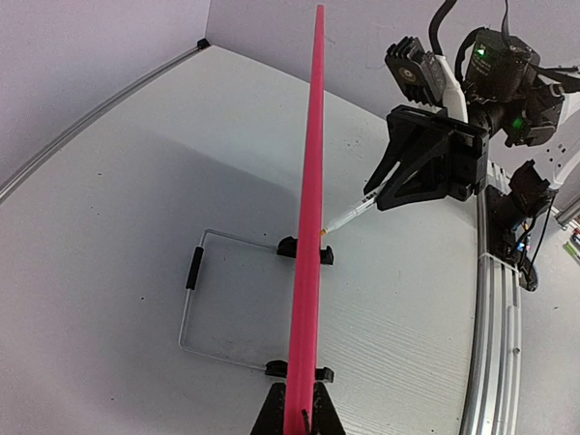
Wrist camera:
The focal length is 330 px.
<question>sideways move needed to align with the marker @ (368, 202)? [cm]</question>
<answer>Right 5.2 centimeters</answer>
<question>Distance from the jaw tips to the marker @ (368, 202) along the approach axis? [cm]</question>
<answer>About 17.6 centimeters</answer>
